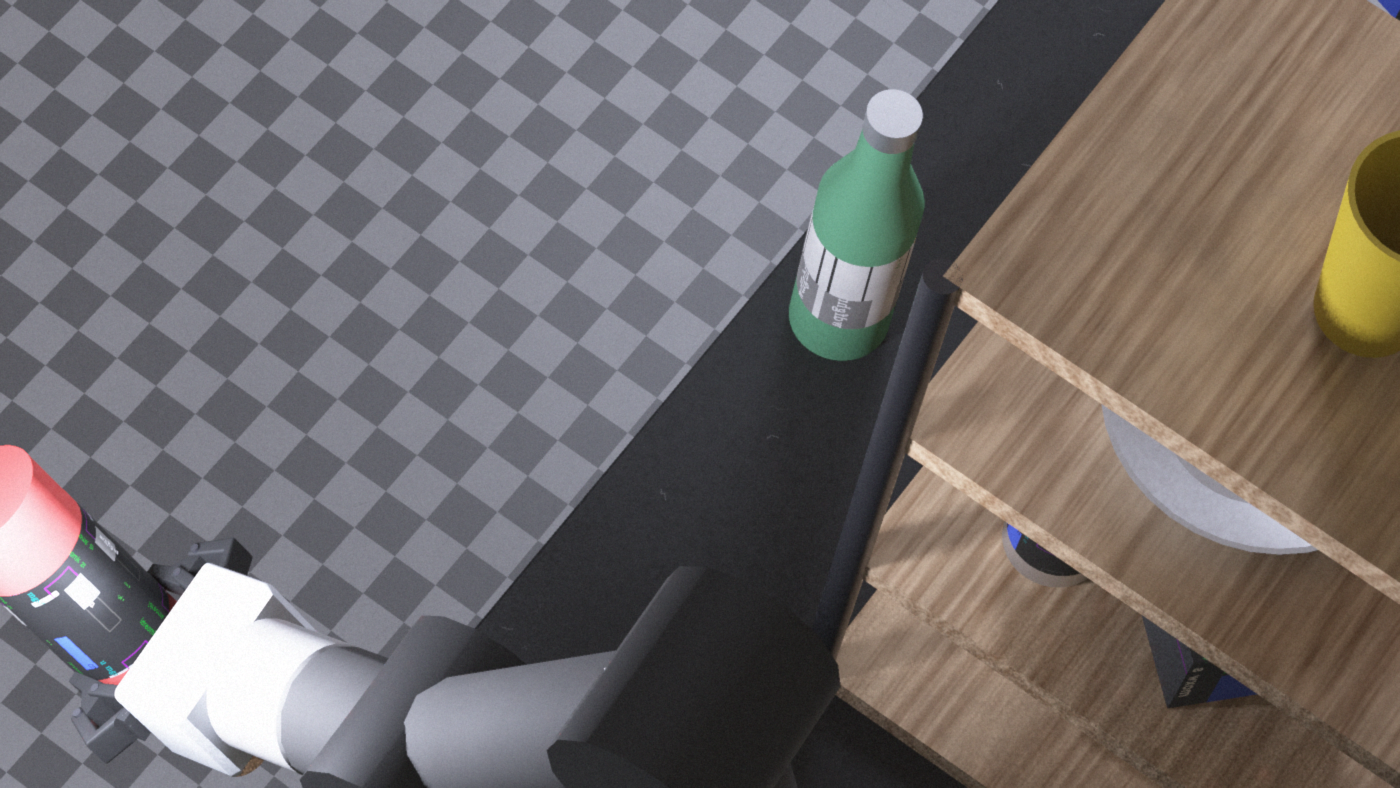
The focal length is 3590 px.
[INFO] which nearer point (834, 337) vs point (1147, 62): Point (1147, 62).
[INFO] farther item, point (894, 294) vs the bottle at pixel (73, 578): Point (894, 294).
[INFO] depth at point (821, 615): 1.9 metres.
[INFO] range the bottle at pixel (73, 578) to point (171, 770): 1.0 metres.
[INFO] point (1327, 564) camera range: 1.7 metres.
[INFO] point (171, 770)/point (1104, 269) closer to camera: Point (1104, 269).
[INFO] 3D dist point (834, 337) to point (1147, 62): 0.5 metres.
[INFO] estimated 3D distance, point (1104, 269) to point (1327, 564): 0.2 metres.
